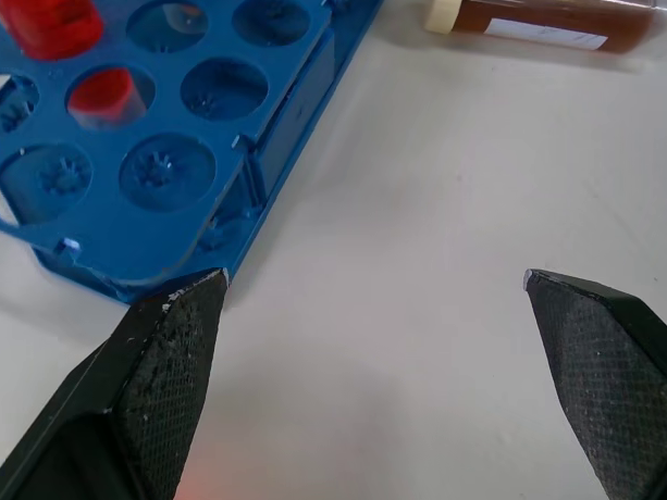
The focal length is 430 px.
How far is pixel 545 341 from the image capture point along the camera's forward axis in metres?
0.093

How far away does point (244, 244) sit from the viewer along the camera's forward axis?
0.163 meters

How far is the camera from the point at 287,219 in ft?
0.584

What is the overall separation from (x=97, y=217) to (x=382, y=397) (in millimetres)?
106

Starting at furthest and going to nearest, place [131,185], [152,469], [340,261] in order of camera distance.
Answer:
[340,261] > [131,185] > [152,469]

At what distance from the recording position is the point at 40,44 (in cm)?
13.3

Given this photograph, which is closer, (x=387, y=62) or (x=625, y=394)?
(x=625, y=394)

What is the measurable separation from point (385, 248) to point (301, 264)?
3.4cm

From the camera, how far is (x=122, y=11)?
0.148 metres

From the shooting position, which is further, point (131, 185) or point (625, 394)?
point (131, 185)

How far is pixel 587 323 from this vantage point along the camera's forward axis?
77mm

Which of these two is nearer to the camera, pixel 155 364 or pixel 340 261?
pixel 155 364

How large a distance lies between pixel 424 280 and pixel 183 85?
11.0 cm

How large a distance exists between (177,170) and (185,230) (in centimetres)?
4.6

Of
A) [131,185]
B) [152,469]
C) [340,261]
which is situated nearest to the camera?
[152,469]

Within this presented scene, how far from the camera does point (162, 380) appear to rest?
68mm

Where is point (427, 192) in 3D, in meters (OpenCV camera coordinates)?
(0.040, -0.024, 0.183)

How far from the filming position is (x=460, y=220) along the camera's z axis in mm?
177

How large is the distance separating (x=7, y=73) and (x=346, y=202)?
124mm

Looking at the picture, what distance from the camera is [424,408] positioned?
0.147 m

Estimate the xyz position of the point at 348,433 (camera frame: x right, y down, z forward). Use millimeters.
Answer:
(5, 62, 143)

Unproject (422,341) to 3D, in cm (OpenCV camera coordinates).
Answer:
(3.3, 3.4, 15.7)

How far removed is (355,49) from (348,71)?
13mm
